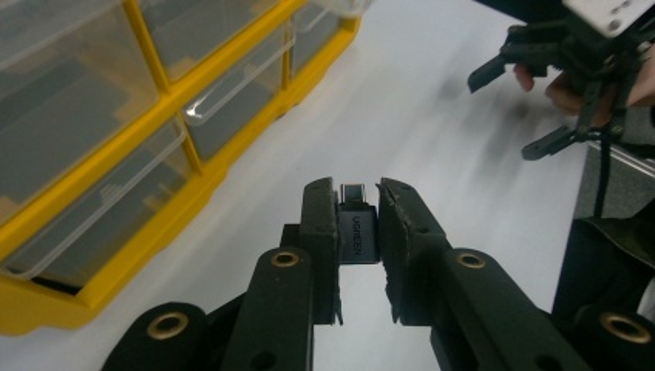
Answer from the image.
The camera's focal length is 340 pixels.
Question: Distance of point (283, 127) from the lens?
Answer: Approx. 13.7 inches

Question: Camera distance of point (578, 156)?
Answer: Approx. 14.8 inches

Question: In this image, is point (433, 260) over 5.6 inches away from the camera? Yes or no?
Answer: No

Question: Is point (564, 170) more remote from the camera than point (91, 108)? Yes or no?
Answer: Yes

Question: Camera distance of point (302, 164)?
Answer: Approx. 13.0 inches

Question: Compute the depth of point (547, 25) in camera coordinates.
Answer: Approx. 12.2 inches

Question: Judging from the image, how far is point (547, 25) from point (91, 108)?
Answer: Approx. 14.5 inches

